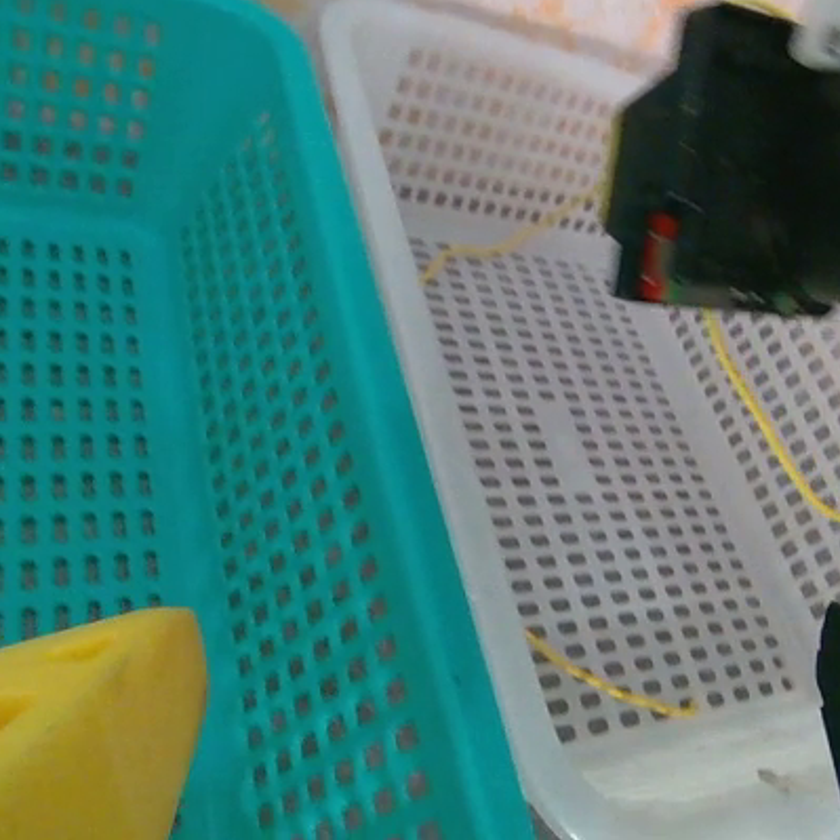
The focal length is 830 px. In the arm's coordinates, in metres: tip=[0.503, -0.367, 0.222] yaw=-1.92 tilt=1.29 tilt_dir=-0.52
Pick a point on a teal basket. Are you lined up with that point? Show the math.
Teal basket: pixel (123, 394)
Spot straight below the gripper: below the picture
Gap right in the picture ≈ -0.056 m
Gap up in the picture ≈ 0.159 m
Picture right, in the arm's axes = (cos(yaw), sin(yaw)) = (cos(-1.92), sin(-1.92)) = (-0.342, -0.940)
Picture up, in the arm's axes = (-sin(yaw), cos(yaw)) = (0.940, -0.342)
Move = gap right · picture right + gap up · picture up = -0.056 · (-0.342, -0.940) + 0.159 · (0.940, -0.342) = (0.169, -0.002) m
New position = tip + move = (0.503, -0.367) + (0.169, -0.002) = (0.672, -0.369) m
Distance to move = √(0.169² + (-0.002)²) = 0.169 m
Lined up (within 0.02 m)? 0.169 ≥ 0.02, so no
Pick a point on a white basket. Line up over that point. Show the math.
White basket: pixel (624, 514)
Spot straight below the gripper: below the picture
Gap right in the picture ≈ 0.165 m
Gap up in the picture ≈ 0.175 m
Picture right, in the arm's axes = (cos(yaw), sin(yaw)) = (cos(-1.92), sin(-1.92)) = (-0.342, -0.940)
Picture up, in the arm's axes = (-sin(yaw), cos(yaw)) = (0.940, -0.342)
Move = gap right · picture right + gap up · picture up = 0.165 · (-0.342, -0.940) + 0.175 · (0.940, -0.342) = (0.108, -0.215) m
New position = tip + move = (0.503, -0.367) + (0.108, -0.215) = (0.611, -0.582) m
Distance to move = √(0.108² + (-0.215)²) = 0.241 m
Lined up before the move (within 0.02 m)? 0.241 ≥ 0.02, so no
